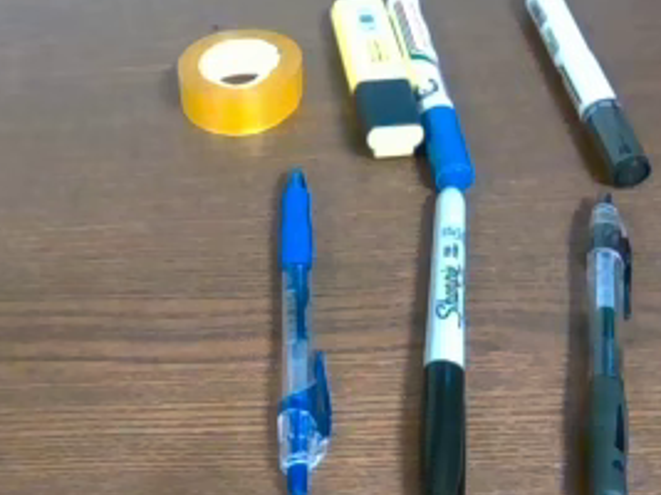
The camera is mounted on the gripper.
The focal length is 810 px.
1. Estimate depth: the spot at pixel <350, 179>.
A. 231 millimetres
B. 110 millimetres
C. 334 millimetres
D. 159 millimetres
C
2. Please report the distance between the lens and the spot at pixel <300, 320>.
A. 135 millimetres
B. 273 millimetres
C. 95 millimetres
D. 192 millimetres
B
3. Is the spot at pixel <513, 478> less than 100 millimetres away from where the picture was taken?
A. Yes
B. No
B
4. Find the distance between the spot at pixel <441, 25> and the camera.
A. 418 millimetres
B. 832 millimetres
A
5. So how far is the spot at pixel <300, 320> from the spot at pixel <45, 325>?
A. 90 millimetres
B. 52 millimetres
A
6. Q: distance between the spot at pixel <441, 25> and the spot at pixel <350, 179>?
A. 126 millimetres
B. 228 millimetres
A
